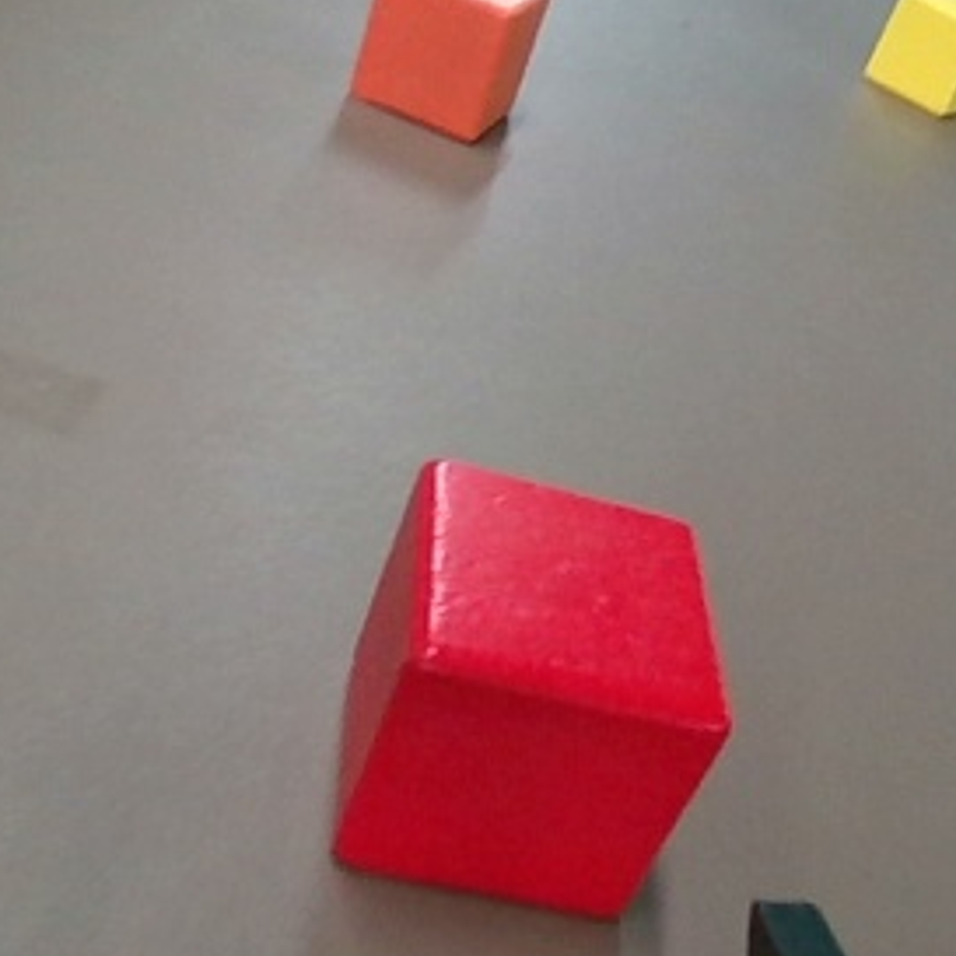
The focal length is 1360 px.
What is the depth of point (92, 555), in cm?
25.4
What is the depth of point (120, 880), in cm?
19.9
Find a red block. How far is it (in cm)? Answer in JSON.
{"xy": [537, 702], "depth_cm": 19.2}
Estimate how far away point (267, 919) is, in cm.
20.2
